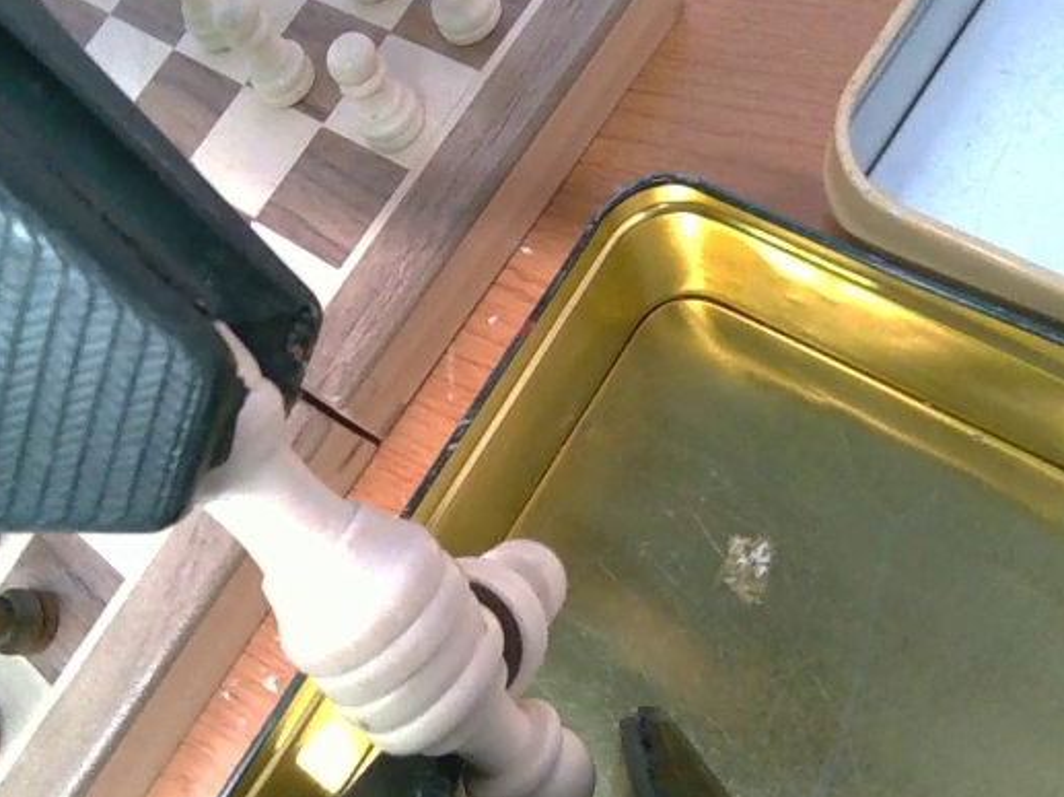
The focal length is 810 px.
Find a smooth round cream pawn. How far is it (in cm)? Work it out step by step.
Pixel: (389, 112)
Opposite edges: (338, 38), (409, 144)
Size in the image = √((409 − 338)² + (144 − 38)²) = 128 px
Real size ≈ 2.8 cm
Depth = focal length × real size / size in the image = 810 × 2.8 / 128 = 17.7 cm
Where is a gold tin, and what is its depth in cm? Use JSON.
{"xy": [871, 524], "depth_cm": 16.6}
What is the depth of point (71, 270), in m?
0.05
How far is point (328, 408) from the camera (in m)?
0.19
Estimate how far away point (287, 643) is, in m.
0.07
